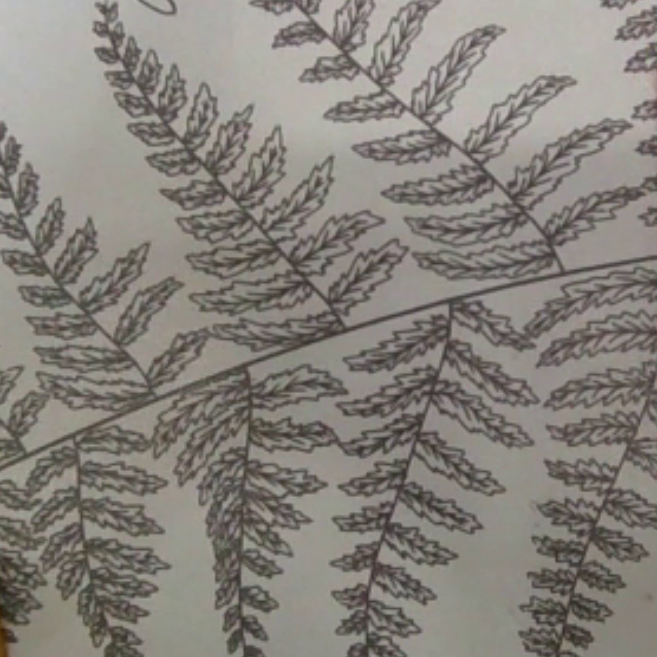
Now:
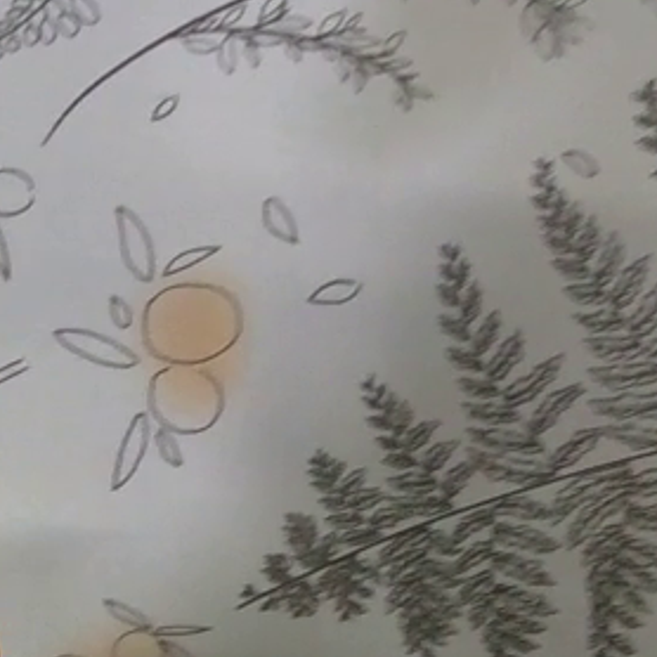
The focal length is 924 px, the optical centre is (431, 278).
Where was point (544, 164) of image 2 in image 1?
[109, 6]
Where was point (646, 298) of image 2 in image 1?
[253, 159]
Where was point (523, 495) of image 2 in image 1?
[114, 423]
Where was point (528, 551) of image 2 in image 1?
[126, 494]
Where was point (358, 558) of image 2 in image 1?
out of view
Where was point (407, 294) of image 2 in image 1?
out of view
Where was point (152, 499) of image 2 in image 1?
out of view
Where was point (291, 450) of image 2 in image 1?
out of view
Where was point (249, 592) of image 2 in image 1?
out of view
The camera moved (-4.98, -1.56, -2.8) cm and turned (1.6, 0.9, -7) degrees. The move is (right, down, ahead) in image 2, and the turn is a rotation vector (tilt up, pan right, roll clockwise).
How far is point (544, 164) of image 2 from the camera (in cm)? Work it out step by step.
Same point in image 1: (109, 6)
Lens distortion: small
Without the rotation = (109, 6) rotated by (-1.6, -0.9, 7) degrees = (129, -5)
Disparity in x = 129 − 544 = -415 px
Pixels from centre = 129 − 431 = -302 px
Depth = (focal length × move right − pixels from centre × move ahead) / disparity = (924 × (-4.98) − (-302) × (-2.8)) / (-415) = (-4601.52 − 845.6) / (-415) = -5447.12 / (-415) = 13.1 cm
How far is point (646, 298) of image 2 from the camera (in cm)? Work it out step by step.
Same point in image 1: (253, 159)
Lens distortion: small
Without the rotation = (253, 159) rotated by (-1.6, -0.9, 7) degrees = (253, 163)
Disparity in x = 253 − 646 = -393 px
Pixels from centre = 253 − 431 = -178 px
Depth = (focal length × move right − pixels from centre × move ahead) / disparity = (924 × (-4.98) − (-178) × (-2.8)) / (-393) = (-4601.52 − 498.4) / (-393) = -5099.92 / (-393) = 13.0 cm
